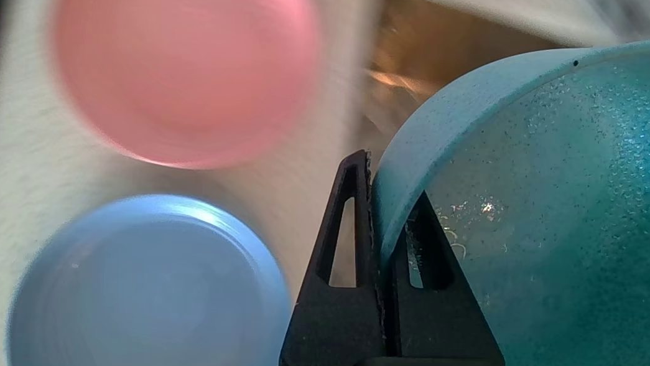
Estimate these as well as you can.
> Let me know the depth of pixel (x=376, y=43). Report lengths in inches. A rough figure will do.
From the viewpoint of this photo, pixel (x=376, y=43) is 15 inches away.
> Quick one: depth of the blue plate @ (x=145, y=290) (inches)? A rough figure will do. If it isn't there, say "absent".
The distance from the camera to the blue plate @ (x=145, y=290) comes out to 13 inches.
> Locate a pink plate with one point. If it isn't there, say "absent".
(x=181, y=60)
